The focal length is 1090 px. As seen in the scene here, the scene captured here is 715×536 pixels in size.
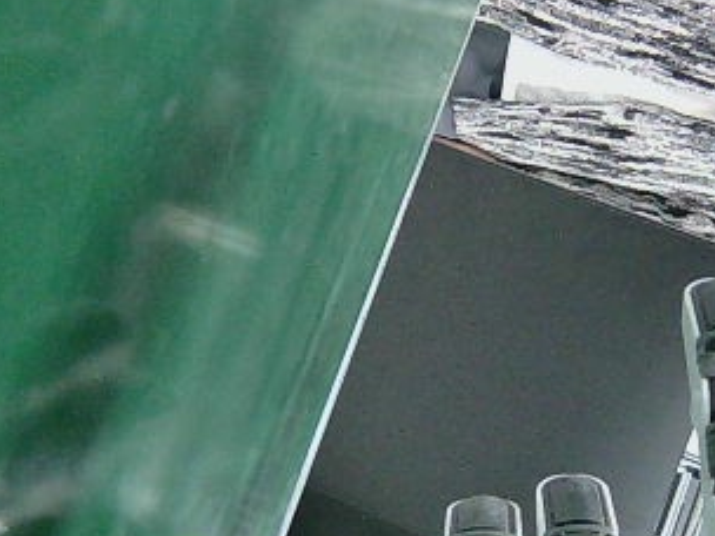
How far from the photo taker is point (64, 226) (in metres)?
0.086

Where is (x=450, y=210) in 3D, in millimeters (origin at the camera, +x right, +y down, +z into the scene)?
(51, -32, 609)

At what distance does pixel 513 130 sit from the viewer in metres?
1.221

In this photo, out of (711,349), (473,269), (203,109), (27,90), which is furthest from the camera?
(473,269)

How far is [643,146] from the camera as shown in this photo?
118.1 centimetres

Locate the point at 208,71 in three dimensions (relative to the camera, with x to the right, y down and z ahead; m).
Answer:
(-0.013, -0.017, 0.104)

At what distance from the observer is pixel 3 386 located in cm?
8.6

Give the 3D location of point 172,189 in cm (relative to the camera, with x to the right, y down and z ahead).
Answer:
(-1.7, -0.7, 10.6)

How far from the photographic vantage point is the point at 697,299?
202mm

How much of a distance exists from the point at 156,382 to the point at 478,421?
1.646 feet

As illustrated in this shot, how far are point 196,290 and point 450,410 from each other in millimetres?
501

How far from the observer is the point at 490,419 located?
0.609 m

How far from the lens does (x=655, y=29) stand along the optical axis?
1.147 meters

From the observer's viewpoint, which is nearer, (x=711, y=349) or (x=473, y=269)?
(x=711, y=349)

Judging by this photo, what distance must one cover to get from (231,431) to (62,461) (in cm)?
8.8

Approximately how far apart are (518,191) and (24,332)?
52.7 centimetres

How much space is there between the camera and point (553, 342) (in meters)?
0.596

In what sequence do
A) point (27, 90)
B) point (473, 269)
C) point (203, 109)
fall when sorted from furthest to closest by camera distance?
point (473, 269)
point (203, 109)
point (27, 90)

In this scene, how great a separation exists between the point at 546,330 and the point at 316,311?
0.379 metres

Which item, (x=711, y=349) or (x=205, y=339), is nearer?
(x=205, y=339)

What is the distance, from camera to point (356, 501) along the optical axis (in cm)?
63.4

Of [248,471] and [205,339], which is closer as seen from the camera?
[205,339]
